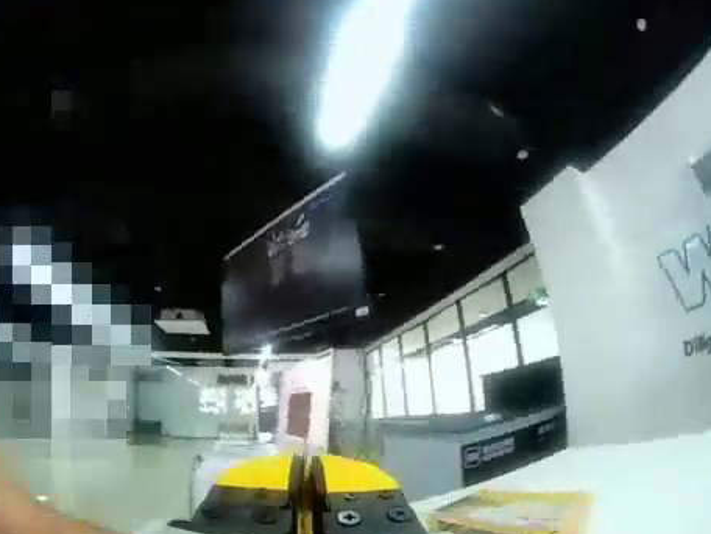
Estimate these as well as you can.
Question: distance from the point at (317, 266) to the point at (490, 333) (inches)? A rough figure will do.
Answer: It's about 149 inches.

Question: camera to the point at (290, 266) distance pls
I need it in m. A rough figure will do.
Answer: 0.82 meters from the camera.

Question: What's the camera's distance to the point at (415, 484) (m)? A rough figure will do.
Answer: The camera is 2.20 meters from the point at (415, 484).

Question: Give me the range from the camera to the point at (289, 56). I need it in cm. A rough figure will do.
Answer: 160 centimeters.

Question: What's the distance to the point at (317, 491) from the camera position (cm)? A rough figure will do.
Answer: It's roughly 8 centimeters from the lens.

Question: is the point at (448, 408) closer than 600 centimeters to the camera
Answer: yes

